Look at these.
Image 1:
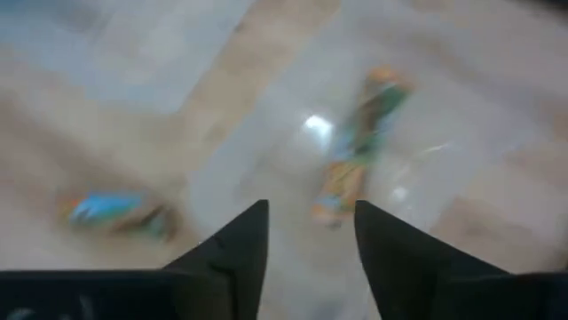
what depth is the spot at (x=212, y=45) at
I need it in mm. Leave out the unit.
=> 281
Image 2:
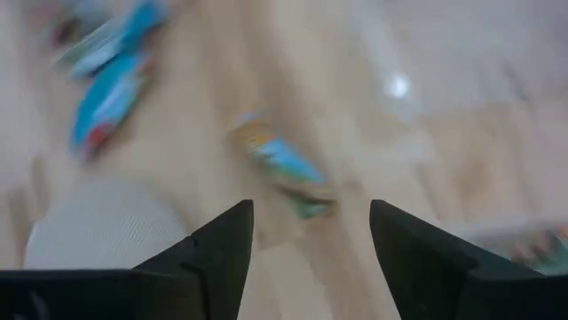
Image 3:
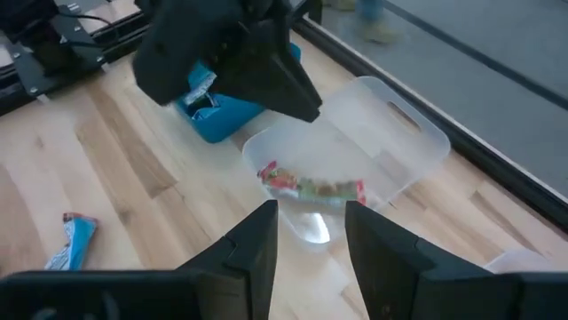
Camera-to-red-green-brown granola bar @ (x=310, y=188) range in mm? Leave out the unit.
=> 365
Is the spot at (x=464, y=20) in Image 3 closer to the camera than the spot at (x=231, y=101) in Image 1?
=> No
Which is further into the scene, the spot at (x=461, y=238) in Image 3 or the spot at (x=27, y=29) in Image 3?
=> spot at (x=27, y=29) in Image 3
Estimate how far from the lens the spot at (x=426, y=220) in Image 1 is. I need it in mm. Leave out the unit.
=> 250
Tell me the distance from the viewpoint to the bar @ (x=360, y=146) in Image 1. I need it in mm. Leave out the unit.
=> 257
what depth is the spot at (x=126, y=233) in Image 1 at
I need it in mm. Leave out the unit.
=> 275
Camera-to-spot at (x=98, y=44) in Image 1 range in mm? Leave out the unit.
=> 293
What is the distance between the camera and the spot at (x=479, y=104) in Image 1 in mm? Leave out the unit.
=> 253
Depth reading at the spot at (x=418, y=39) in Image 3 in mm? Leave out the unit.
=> 1857
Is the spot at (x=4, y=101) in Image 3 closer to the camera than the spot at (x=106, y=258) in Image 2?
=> No
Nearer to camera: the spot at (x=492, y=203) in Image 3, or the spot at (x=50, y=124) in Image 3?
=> spot at (x=492, y=203) in Image 3
